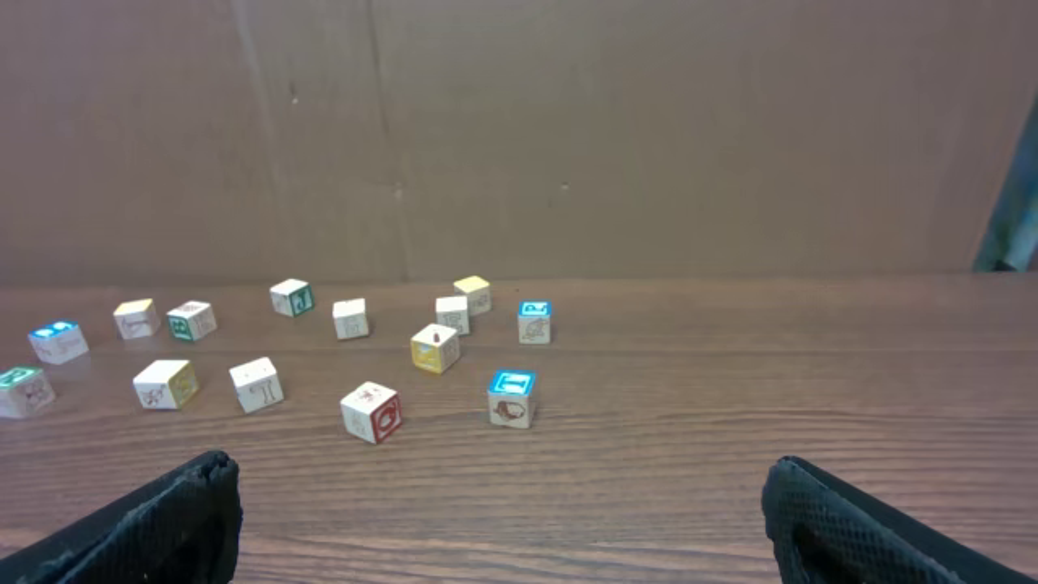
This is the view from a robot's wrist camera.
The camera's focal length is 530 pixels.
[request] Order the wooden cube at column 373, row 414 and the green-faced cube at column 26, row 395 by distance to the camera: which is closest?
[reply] wooden cube
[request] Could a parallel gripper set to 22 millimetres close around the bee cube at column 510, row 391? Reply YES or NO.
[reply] NO
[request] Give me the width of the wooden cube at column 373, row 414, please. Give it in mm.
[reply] 46
